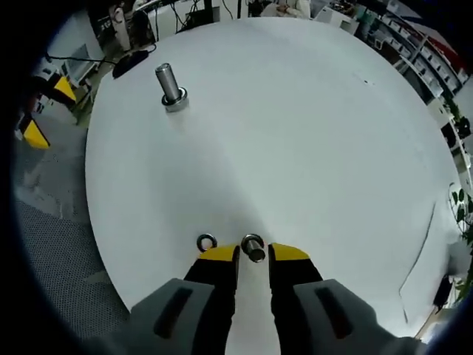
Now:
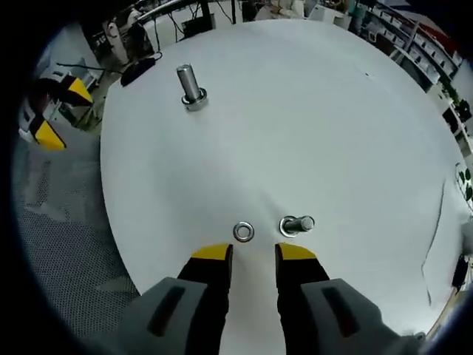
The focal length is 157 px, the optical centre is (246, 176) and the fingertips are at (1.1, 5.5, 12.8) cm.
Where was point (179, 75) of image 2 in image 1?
[158, 75]
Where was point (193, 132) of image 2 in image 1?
[170, 134]
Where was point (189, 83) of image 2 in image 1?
[168, 84]
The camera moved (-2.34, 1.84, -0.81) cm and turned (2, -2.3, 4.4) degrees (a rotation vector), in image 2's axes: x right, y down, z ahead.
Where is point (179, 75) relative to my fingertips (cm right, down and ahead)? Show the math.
Same point in image 1: (158, 75)
Lens distortion: too large to triangulate
Estimated depth ~ 14.8 cm
Right of the camera ~ -8.0 cm
Down from the camera ~ -12.2 cm
From the fingertips = (right, down, depth) - fingertips = (-8.0, -12.2, 14.8) - (1.1, 5.5, 12.8) = (-9.1, -17.7, 2.0) cm
Is that point where the fingertips would close? no
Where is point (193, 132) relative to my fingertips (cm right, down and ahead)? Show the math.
Same point in image 1: (170, 134)
Lens distortion: too large to triangulate
Estimated depth ~ 18.7 cm
Right of the camera ~ -6.8 cm
Down from the camera ~ -5.7 cm
From the fingertips = (right, down, depth) - fingertips = (-6.8, -5.7, 18.7) - (1.1, 5.5, 12.8) = (-7.9, -11.2, 5.9) cm
Is that point where the fingertips would close? no
